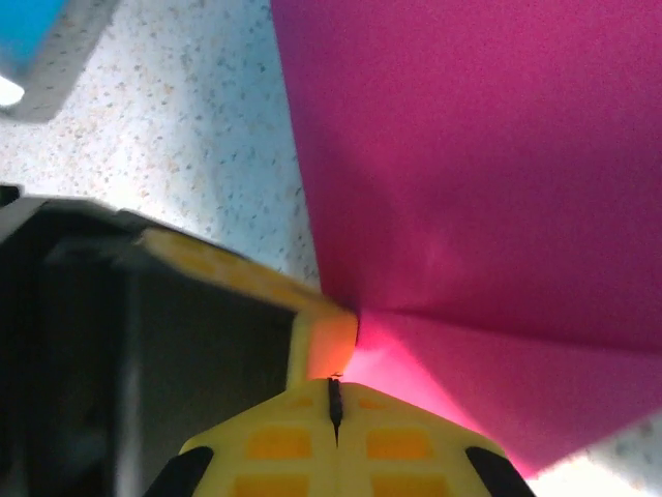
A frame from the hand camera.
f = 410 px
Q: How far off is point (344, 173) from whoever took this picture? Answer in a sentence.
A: The camera sees point (344, 173) at a depth of 11.5 centimetres.
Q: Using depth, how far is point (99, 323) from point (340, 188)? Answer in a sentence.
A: In the real scene, point (99, 323) and point (340, 188) are separated by 7.0 centimetres, point to point.
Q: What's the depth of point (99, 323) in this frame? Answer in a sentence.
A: Along the camera's viewing axis, point (99, 323) is 7.2 centimetres out.
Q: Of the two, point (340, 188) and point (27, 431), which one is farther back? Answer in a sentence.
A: Comparing point (340, 188) with point (27, 431), the object at greater depth is point (340, 188).
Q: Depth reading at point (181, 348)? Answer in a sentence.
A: Looking through the camera, point (181, 348) is about 7.5 centimetres away.
